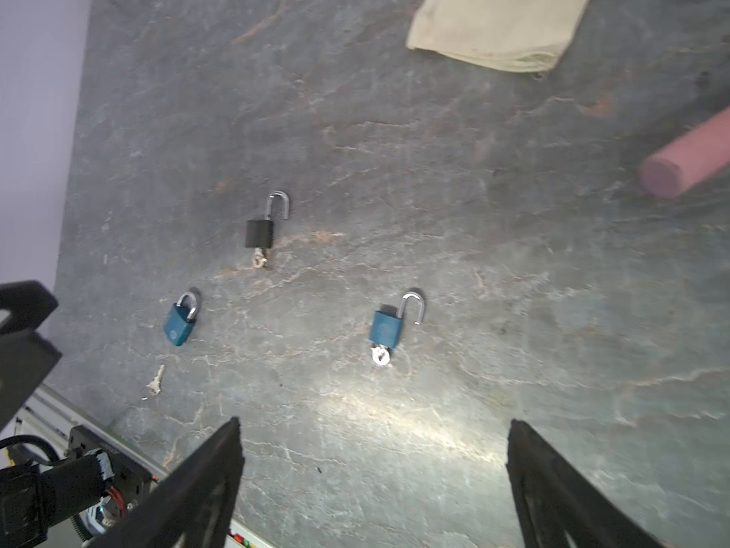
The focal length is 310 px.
Find the distance between the locked blue padlock seen at 180,320 and the camera. Tell me briefly. Answer: 38.4 cm.
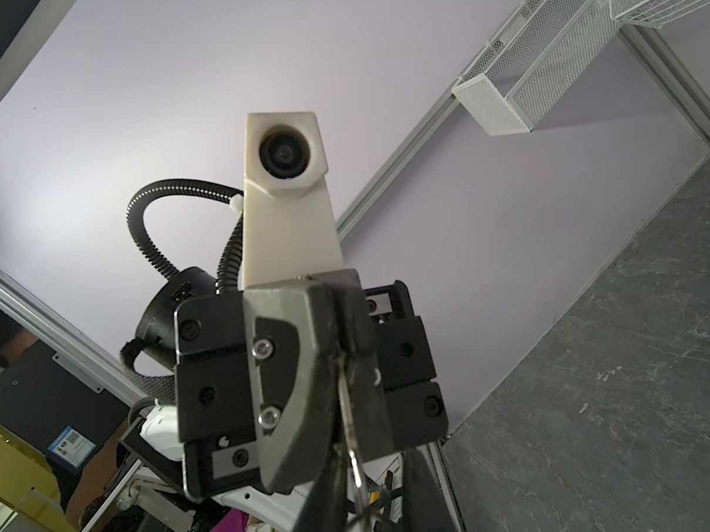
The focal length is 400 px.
Find the distance between the surface at 362,376 and the camera. Tell me briefly. Answer: 9.2 cm.
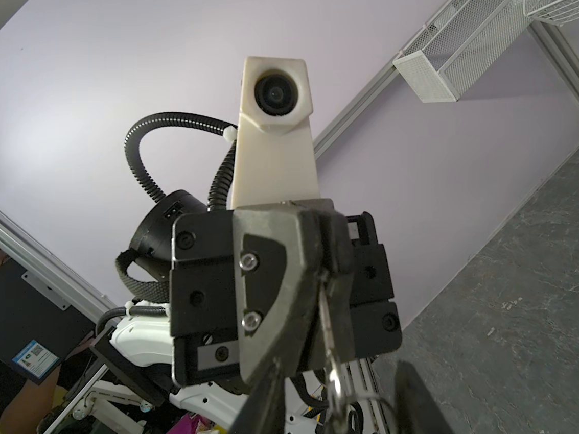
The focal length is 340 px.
Find the distance between the surface at 372,178 and the camera. Tell me briefly. Answer: 69.9 cm.
